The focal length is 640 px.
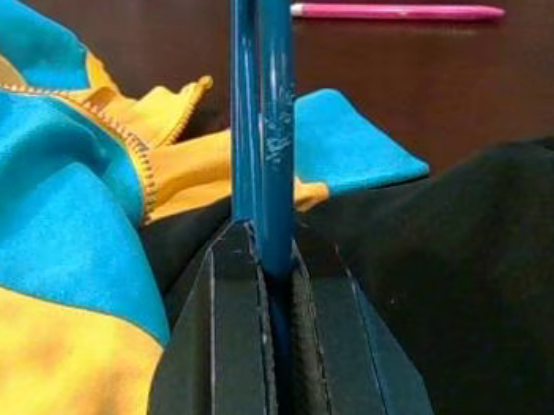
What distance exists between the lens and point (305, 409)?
7.5 cm

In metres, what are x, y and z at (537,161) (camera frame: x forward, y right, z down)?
(0.176, 0.068, -0.013)

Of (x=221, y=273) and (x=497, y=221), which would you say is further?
(x=497, y=221)

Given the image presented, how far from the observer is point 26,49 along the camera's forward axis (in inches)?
14.30

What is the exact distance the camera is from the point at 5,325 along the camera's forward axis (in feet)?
0.539

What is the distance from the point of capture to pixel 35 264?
0.181 m

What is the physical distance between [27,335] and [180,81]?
261 millimetres

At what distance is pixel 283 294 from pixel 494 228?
0.339 ft

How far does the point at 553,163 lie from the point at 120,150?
0.499 ft

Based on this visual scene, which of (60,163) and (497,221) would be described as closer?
(497,221)

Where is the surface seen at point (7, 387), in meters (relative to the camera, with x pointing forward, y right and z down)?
(0.153, -0.066, 0.044)

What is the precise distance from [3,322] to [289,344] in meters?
0.110

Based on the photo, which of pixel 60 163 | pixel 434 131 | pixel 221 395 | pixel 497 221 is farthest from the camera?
pixel 434 131

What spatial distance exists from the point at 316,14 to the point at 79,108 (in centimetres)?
24.1

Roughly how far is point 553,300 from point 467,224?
31 millimetres

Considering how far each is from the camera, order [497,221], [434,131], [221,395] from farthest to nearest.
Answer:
1. [434,131]
2. [497,221]
3. [221,395]

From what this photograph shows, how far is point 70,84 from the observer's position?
379 mm

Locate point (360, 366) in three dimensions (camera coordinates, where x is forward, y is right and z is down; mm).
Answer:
(74, 9, 18)

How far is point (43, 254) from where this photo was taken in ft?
0.603

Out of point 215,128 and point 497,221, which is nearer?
point 497,221

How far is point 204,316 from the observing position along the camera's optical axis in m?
0.081

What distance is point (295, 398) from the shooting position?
0.079 metres

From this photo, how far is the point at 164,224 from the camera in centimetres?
23.1
